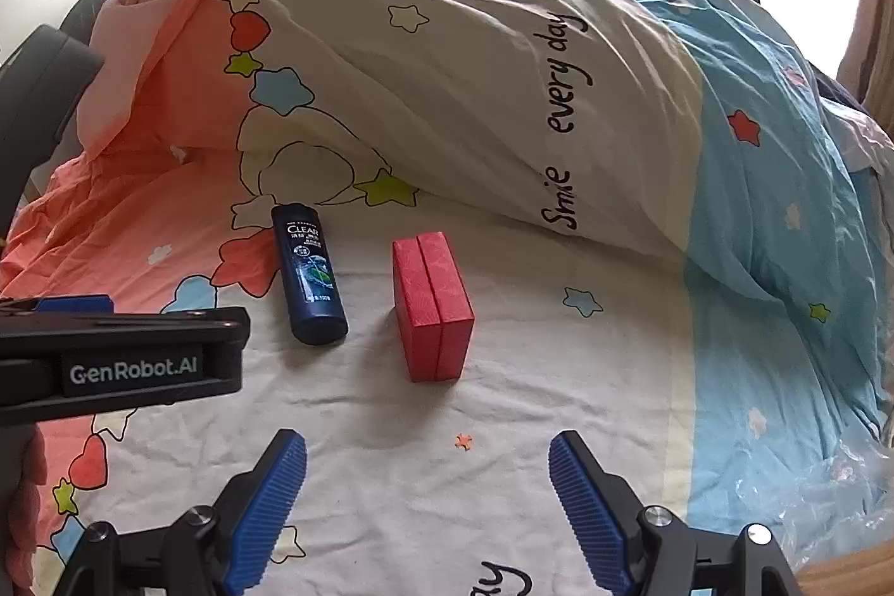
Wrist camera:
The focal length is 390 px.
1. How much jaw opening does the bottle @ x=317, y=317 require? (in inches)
Edge to edge, the bottle @ x=317, y=317 spans 1.5 inches.
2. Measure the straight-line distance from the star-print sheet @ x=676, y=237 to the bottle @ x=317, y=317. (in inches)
The actual distance between the star-print sheet @ x=676, y=237 and the bottle @ x=317, y=317 is close to 11.9 inches.
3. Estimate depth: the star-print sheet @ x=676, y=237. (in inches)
The picture puts the star-print sheet @ x=676, y=237 at a depth of 11.1 inches.
